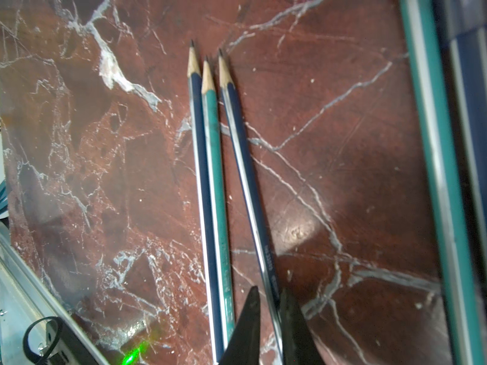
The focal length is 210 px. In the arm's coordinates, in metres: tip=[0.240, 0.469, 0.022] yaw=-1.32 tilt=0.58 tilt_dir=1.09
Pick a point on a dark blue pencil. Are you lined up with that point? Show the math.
Dark blue pencil: pixel (244, 176)
Going straight down, the gripper lands at: (274, 292)
Error right in the picture ~ -0.016 m
Error up in the picture ~ 0.052 m
Picture right, in the arm's axes = (cos(yaw), sin(yaw)) = (cos(-1.32), sin(-1.32)) = (0.248, -0.969)
Picture up, in the arm's axes = (-sin(yaw), cos(yaw)) = (0.969, 0.248)
Move = error right * picture right + error up * picture up = -0.016 * (0.248, -0.969) + 0.052 * (0.969, 0.248) = (0.046, 0.028) m
Target = tip + move = (0.240, 0.469) + (0.046, 0.028) = (0.286, 0.497) m
Distance to move = sqrt(0.046**2 + 0.028**2) = 0.054 m
Lined up (within 0.02 m)? 0.054 >= 0.02, so no
